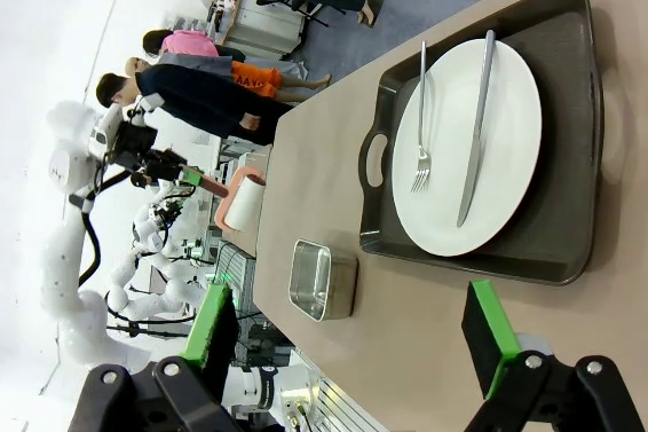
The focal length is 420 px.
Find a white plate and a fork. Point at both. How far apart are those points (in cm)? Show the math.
White plate: pixel (506, 130), depth: about 41.4 cm
Fork: pixel (421, 167), depth: about 54.2 cm
Gap across the image: about 8.0 cm
Depth gap = 54.2 - 41.4 = 12.8 cm
Total distance = sqrt(gap across the image^2 + depth gap^2) = sqrt(8.0^2 + 12.8^2) = 15.1 cm
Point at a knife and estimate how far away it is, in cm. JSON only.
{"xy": [477, 130], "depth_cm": 44.6}
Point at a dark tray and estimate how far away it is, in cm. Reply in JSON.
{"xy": [563, 130], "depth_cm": 36.1}
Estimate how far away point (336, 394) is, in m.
0.96
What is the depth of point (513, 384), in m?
0.10
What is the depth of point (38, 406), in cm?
294.7
